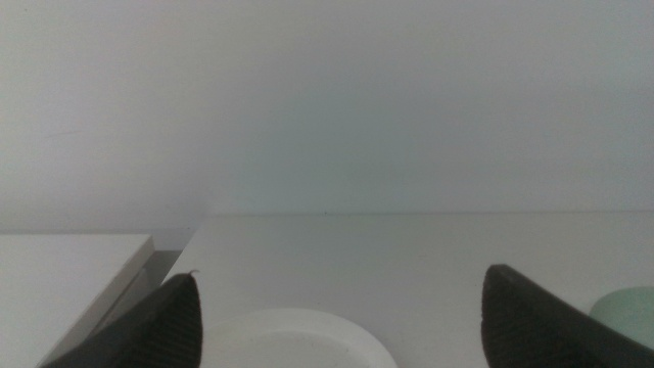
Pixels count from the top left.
Along the approach direction, how far is the white bowl near (306, 342) past the fingertips in centimetres?
Answer:
~23.2 cm
gripper has to go right for the white bowl near (306, 342)? Reply YES or NO.
Answer:
NO
